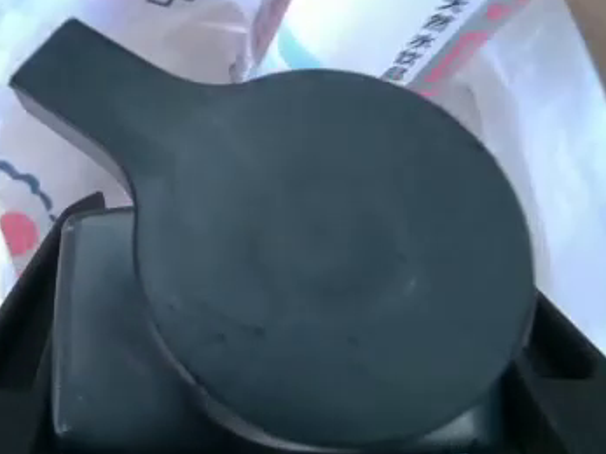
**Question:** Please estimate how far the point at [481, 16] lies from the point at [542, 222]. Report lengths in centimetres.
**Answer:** Roughly 10.6 centimetres.

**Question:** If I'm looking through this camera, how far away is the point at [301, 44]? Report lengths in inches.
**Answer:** Roughly 6.0 inches.

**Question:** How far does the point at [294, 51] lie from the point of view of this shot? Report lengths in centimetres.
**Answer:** Roughly 15.5 centimetres.

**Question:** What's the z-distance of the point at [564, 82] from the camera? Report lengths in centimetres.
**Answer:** Roughly 22.5 centimetres.

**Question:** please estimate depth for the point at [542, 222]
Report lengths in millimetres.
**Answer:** Roughly 222 millimetres.

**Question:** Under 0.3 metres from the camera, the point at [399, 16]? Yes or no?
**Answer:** Yes.

